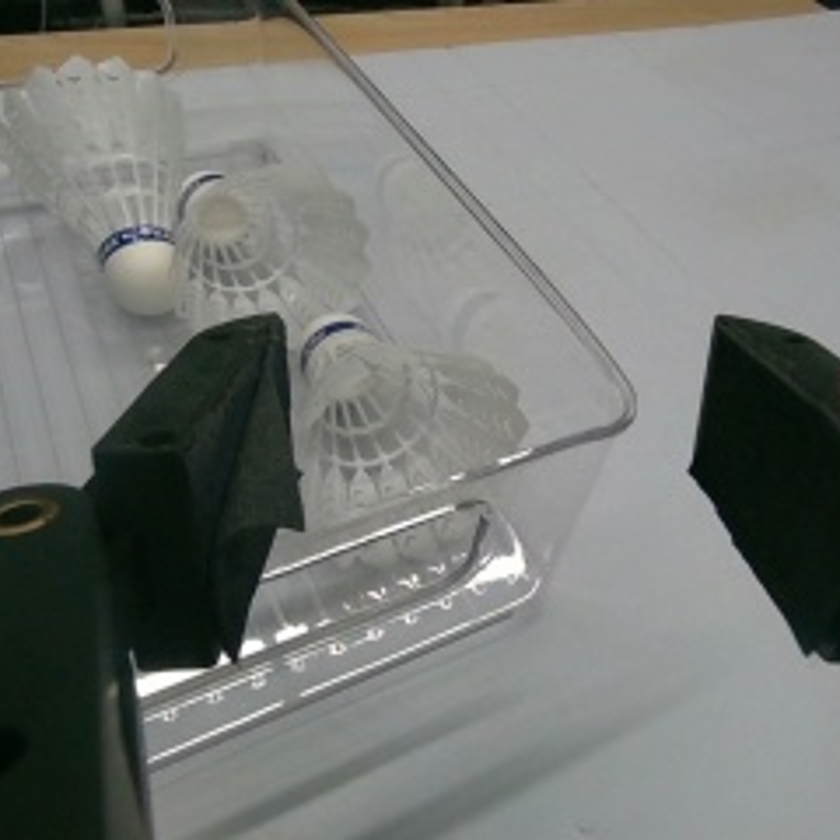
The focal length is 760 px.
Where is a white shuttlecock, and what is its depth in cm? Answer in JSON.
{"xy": [89, 145], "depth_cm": 24.3}
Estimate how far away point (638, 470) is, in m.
0.25
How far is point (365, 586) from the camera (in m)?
0.20
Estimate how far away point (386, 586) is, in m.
0.20
